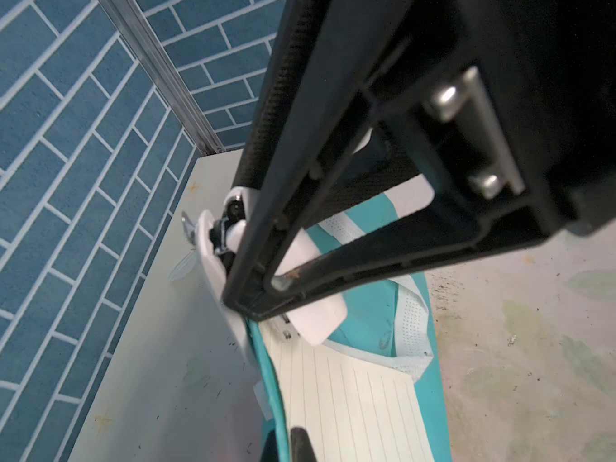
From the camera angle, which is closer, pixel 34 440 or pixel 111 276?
pixel 34 440

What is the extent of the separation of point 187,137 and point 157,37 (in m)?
0.16

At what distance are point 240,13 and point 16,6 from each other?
0.875ft

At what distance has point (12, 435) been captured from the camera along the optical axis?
0.30 metres

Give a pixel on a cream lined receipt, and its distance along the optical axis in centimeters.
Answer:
(365, 416), 12.7 centimeters

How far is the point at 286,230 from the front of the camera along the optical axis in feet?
0.26

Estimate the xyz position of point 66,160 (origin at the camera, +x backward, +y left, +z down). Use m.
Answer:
(-0.389, 0.319, -0.087)

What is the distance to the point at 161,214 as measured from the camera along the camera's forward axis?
53.3 cm

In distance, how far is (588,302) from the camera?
11.03 inches

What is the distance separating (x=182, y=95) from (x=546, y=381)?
620 millimetres

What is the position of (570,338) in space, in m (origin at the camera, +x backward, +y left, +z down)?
(-0.268, -0.222, 0.087)

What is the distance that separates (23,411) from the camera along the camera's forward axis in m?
0.31

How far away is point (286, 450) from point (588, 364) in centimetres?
29.7

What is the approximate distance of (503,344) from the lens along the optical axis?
278 millimetres

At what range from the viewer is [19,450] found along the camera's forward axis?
301 mm

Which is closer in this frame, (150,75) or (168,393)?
(168,393)

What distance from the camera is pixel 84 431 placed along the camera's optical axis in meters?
0.35
